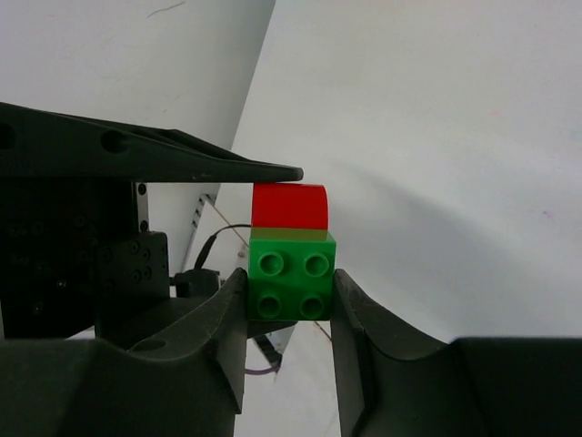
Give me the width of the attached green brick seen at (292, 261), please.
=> Approximately 31 millimetres
